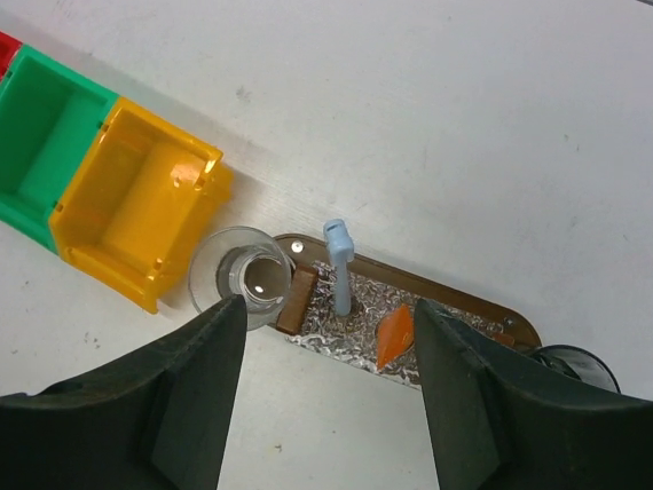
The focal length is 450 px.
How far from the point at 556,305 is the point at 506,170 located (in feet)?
0.489

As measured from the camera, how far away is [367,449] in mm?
463

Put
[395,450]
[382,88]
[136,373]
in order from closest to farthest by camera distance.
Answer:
[136,373], [395,450], [382,88]

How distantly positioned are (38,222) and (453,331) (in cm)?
50.3

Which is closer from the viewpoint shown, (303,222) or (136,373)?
(136,373)

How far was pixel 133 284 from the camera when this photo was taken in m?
0.459

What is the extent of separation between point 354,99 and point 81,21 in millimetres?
342

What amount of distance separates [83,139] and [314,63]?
281mm

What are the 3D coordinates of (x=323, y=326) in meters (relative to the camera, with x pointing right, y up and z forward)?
(-0.002, -0.070, 0.384)

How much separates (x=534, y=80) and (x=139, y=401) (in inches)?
20.41

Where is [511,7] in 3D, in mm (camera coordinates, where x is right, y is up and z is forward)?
(202, 259, 486)

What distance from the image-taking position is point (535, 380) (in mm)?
78

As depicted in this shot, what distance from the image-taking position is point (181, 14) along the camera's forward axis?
528 mm

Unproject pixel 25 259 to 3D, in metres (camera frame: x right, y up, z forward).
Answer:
(-0.348, -0.017, 0.525)

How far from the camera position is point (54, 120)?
526 mm

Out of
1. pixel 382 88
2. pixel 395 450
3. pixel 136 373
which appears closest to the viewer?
pixel 136 373

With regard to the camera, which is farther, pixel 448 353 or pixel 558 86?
pixel 558 86

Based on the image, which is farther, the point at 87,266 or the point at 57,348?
the point at 57,348

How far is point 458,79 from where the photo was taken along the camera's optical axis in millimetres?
485

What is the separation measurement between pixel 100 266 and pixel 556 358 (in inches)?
16.85

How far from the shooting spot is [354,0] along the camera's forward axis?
1.660 feet

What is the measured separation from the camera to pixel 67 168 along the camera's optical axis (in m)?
0.525

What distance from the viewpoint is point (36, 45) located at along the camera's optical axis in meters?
0.546
